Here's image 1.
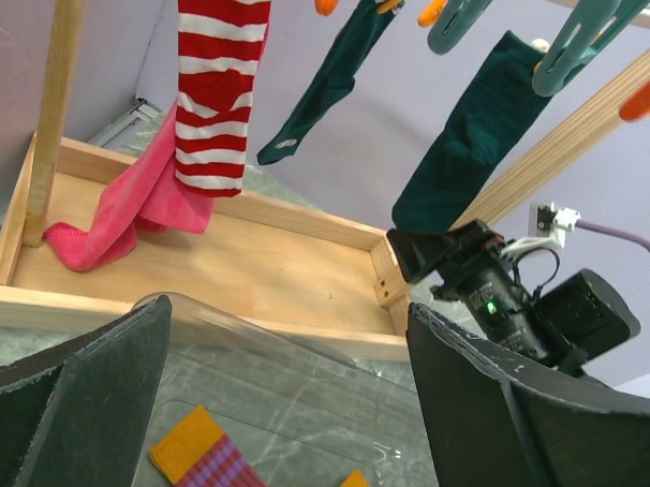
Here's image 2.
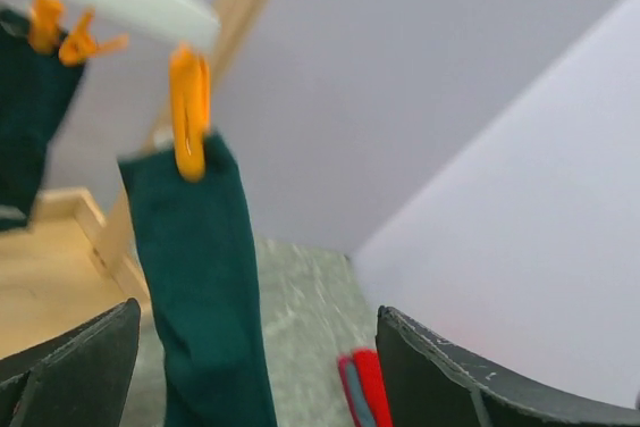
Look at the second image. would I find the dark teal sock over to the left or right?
left
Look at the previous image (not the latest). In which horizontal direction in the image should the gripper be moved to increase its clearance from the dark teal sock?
left
